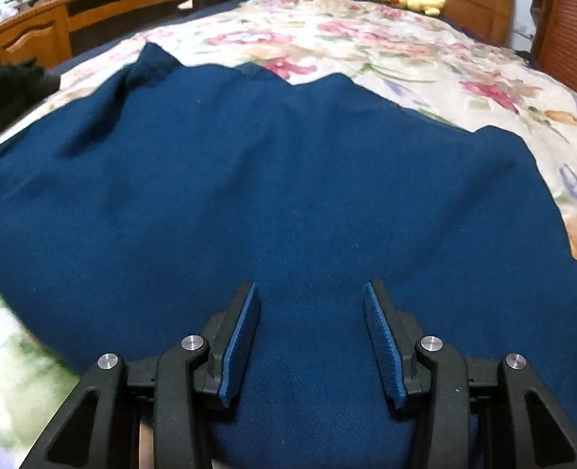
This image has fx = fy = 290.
The real-world distance between point 203,20 and point 474,352 is approximately 1.10 metres.
Comparing point 203,20 and point 164,101, the smaller distance from the camera belongs to point 164,101.
From the viewpoint of this photo, point 74,87 is 0.38 metres away.
Point 392,59 appears at a camera distance of 0.47 metres.
Seen from the camera, point 474,352 lies at a depth of 0.10 metres.
The real-world distance between point 392,59 and point 337,216 is approximately 0.49 metres.
From where the picture was taken, point 337,216 is about 0.15 metres away.
Point 74,87 and point 192,196 are 0.47 metres apart.
